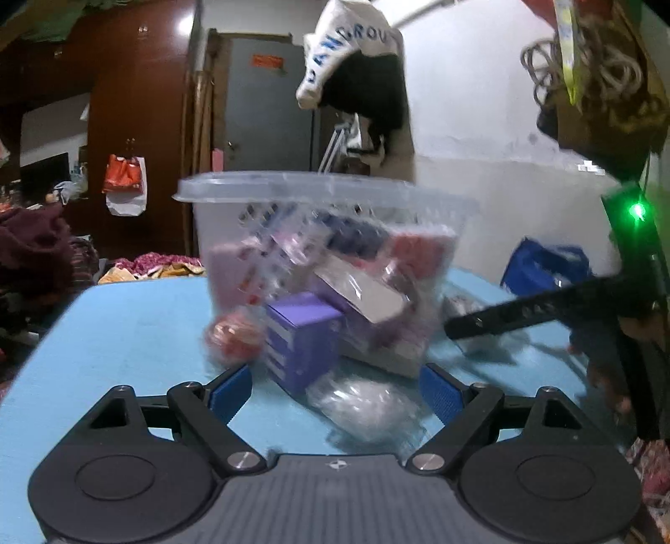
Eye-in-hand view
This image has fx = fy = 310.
1. Edge to edge, how wide is the purple box?
The purple box has a width of 49 millimeters.
2. Could you estimate how far the purple box is from the camera?
The photo places the purple box at a depth of 181 millimeters.
